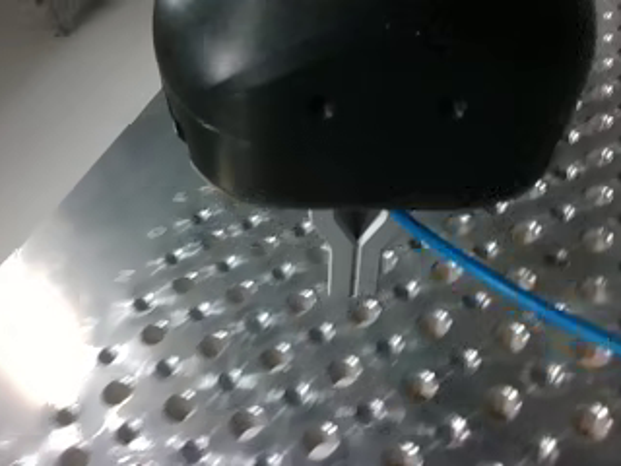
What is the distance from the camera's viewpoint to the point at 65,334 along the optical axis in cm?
18.3

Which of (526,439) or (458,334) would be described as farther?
(458,334)

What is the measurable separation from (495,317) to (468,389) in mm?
24

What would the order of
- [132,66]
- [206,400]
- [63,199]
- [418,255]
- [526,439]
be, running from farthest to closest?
[132,66] → [63,199] → [418,255] → [206,400] → [526,439]

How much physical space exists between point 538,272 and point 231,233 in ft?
0.328

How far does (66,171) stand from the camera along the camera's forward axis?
0.256 metres

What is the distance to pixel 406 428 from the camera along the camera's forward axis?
14.3cm

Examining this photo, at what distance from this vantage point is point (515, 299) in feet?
0.541

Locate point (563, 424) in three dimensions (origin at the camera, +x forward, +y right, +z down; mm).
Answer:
(138, 60, 45)

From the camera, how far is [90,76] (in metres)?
0.314

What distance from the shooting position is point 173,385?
0.163m

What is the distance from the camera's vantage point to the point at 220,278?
190 mm

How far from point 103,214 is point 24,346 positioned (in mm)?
60

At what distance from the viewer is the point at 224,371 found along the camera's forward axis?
6.46 inches

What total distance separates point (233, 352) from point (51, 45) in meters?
0.268

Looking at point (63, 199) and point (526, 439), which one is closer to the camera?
point (526, 439)

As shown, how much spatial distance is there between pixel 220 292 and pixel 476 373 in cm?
8.1

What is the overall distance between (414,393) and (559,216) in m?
0.078

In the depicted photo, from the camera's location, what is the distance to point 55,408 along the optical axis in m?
0.164

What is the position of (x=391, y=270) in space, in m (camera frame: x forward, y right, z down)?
(0.181, 0.025, 0.012)

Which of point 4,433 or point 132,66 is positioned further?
point 132,66

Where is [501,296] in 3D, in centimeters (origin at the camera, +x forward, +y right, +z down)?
(16.7, 5.4, 1.8)

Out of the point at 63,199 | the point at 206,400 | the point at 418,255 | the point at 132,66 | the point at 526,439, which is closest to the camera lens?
the point at 526,439
